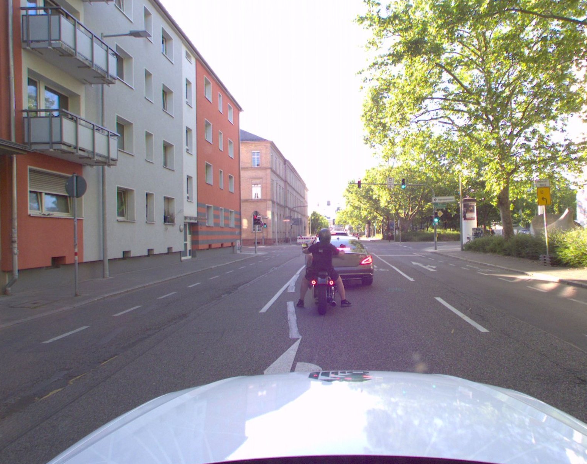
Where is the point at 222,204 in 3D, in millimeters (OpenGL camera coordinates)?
(-4981, 1934, -27600)

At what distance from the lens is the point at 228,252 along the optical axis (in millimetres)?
29354

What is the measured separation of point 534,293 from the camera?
8509 mm

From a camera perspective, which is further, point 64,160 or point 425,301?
point 64,160

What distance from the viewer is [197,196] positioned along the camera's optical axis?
2311 cm

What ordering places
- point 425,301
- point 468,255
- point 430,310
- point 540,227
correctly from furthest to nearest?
point 468,255
point 540,227
point 425,301
point 430,310

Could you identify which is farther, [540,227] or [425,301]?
[540,227]

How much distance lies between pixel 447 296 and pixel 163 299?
698cm

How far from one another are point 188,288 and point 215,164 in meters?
16.3

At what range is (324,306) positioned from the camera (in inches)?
275

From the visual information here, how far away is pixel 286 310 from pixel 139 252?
36.2 feet

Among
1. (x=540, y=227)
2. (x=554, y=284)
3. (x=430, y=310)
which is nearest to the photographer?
(x=430, y=310)

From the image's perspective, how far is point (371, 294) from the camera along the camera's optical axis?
893cm

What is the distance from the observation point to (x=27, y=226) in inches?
433

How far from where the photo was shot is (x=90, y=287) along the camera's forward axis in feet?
39.0

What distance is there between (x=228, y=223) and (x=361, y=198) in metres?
49.1

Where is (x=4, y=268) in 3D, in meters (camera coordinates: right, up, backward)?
(-7.31, -0.93, -10.40)

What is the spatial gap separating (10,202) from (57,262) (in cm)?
259

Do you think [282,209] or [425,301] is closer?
[425,301]

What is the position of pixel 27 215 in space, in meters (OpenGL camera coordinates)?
(-7.15, 0.44, -10.96)

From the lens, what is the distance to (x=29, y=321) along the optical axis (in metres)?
7.85

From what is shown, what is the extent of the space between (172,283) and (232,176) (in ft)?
61.0

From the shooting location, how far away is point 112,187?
14.8 metres
